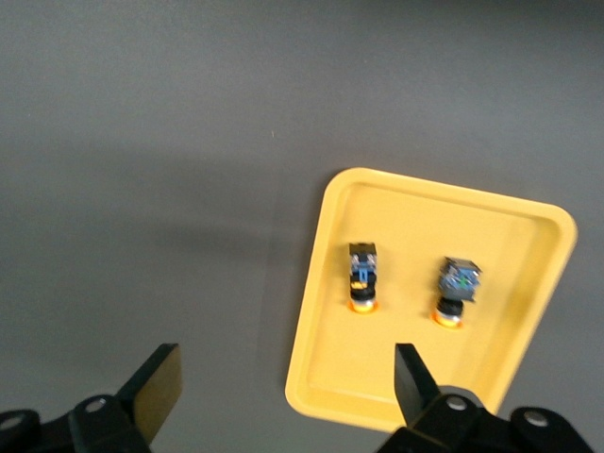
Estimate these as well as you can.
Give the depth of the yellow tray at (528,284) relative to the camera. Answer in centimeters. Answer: Around 40.7 cm.
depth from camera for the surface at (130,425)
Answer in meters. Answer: Around 0.093 m.
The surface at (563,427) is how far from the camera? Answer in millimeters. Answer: Around 92 mm.
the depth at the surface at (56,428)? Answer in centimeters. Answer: Around 10.3 cm.
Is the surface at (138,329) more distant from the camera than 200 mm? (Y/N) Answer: Y.
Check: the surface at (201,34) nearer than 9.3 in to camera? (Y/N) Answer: N.
